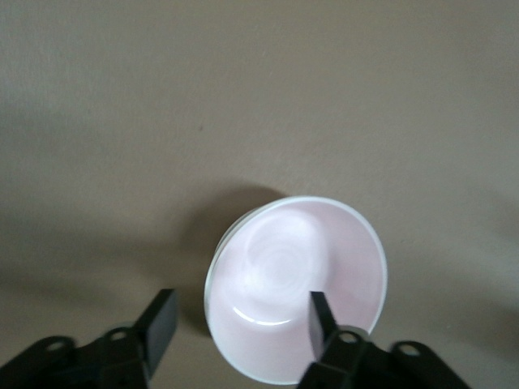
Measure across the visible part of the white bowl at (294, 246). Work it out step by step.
True span: about 12.2 cm
Edge pixels: (213, 338), (372, 228)
Apparent span = sqrt((372 - 213)^2 + (338 - 228)^2) = 193 px
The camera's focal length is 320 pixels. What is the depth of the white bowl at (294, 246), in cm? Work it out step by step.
Distance = focal length * true span / apparent span = 320 * 12.2 / 193 = 20.2 cm
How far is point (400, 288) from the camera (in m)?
0.270
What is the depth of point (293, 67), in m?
0.224
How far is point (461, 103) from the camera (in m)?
0.271
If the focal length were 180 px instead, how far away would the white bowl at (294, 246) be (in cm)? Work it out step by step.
Distance = focal length * true span / apparent span = 180 * 12.2 / 193 = 11.4 cm
